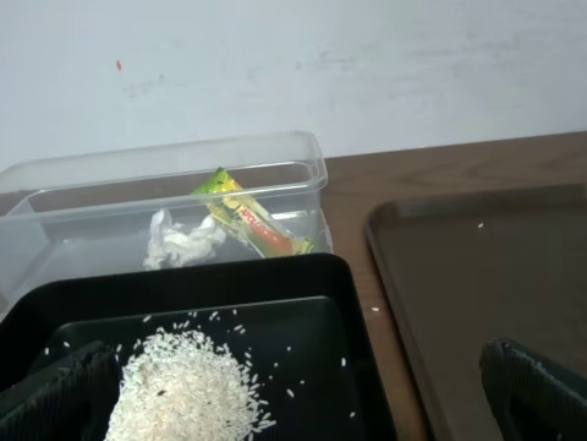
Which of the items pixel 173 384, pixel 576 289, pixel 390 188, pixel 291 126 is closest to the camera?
pixel 173 384

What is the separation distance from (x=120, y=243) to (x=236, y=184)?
0.412ft

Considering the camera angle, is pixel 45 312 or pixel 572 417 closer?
pixel 572 417

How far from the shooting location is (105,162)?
46.1 cm

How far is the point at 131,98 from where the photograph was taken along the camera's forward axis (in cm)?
55.0

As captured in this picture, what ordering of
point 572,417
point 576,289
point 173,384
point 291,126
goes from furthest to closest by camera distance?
1. point 291,126
2. point 576,289
3. point 173,384
4. point 572,417

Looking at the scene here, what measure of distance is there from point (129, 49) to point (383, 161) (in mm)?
379

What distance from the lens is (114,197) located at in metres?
0.463

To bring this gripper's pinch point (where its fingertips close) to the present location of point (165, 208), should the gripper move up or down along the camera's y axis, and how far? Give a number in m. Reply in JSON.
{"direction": "up", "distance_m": 0.043}

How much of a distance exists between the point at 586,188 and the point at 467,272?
21.5 cm

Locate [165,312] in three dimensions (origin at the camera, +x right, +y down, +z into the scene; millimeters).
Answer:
(-112, 81, 349)

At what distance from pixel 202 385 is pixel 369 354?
0.120 metres

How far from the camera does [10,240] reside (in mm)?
349

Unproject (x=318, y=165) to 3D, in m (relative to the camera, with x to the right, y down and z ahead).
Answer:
(0.022, -0.047, 0.342)

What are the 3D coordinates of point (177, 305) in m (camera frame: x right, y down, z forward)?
(-0.101, 0.074, 0.348)

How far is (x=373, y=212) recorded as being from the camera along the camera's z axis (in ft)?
1.450

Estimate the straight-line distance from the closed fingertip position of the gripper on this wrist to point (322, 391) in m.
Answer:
0.194

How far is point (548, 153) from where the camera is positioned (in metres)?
0.556

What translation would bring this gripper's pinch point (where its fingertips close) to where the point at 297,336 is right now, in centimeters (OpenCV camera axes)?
(0.3, 5.8, 22.0)

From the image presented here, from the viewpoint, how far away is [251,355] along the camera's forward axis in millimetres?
302

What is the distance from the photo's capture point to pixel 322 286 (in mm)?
345

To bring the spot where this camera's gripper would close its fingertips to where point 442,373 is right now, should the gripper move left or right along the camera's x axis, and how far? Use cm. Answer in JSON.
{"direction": "right", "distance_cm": 10.3}

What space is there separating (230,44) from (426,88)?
280mm

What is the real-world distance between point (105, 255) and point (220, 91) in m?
0.290

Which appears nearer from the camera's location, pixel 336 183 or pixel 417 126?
pixel 336 183

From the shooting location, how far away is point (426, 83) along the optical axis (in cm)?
56.2

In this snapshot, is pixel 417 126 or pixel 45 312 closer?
pixel 45 312
